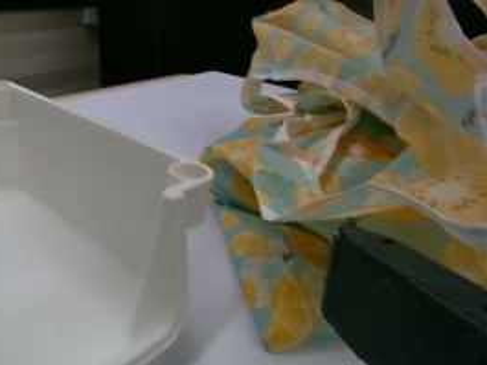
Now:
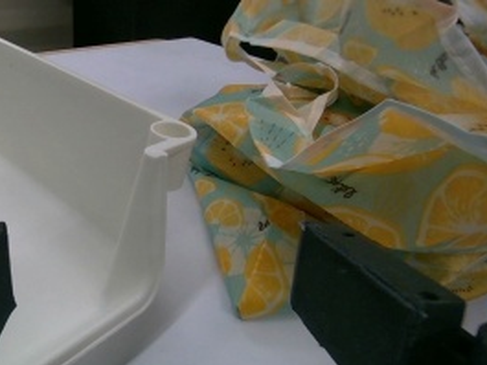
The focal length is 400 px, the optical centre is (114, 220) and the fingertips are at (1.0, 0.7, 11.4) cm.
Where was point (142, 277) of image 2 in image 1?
[167, 313]
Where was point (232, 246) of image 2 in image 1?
[257, 279]
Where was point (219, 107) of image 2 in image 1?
[238, 143]
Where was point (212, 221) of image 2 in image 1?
[237, 253]
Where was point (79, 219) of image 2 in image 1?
[106, 257]
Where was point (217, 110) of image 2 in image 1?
[236, 147]
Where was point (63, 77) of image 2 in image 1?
[87, 125]
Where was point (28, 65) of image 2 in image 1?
[56, 114]
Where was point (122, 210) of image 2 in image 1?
[147, 246]
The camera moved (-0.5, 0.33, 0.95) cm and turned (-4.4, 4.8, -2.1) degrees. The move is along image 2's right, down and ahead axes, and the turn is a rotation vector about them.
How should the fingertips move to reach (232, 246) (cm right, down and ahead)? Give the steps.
Match in image 1: (257, 279)
Lens distortion: small
Corrected for the turn = (257, 279) rotated by (4.4, -4.8, 2.1) degrees = (218, 251)
Disparity in x = 218 - 232 = -14 px
Pixels from centre = 218 - 114 = 104 px
Depth = (focal length · move right - pixels from centre · move ahead) / disparity = (400 · (-0.5) - 104 · 0.95) / (-14) = (-200 - 98.8) / (-14) = -298.8 / (-14) = 21.3 cm
Right of the camera = (x - centre x) · depth / focal length = (232 - 114) · 21.3 / 400 = 6.3 cm
Down from the camera = (y - centre y) · depth / focal length = (246 - 220) · 21.3 / 400 = 1.4 cm
Offset = (right, down, depth) - fingertips = (6.3, 1.4, 21.3) - (1.0, 0.7, 11.4) = (5.3, 0.7, 9.9) cm
Would closing now pinch that exact spot? no
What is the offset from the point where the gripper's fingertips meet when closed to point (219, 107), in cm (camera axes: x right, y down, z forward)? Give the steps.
Match in image 1: (238, 143)
Lens distortion: small
Corrected for the turn = (238, 143) rotated by (4.4, -4.8, 2.1) degrees = (207, 117)
Disparity in x = 207 - 219 = -12 px
Pixels from centre = 207 - 114 = 93 px
Depth = (focal length · move right - pixels from centre · move ahead) / disparity = (400 · (-0.5) - 93 · 0.95) / (-12) = (-200 - 88.35) / (-12) = -288.35 / (-12) = 24.0 cm
Right of the camera = (x - centre x) · depth / focal length = (219 - 114) · 24.0 / 400 = 6.3 cm
Down from the camera = (y - centre y) · depth / focal length = (107 - 220) · 24.0 / 400 = -6.8 cm
Offset = (right, down, depth) - fingertips = (6.3, -6.8, 24.0) - (1.0, 0.7, 11.4) = (5.3, -7.5, 12.6) cm
Would closing now pinch that exact spot? no
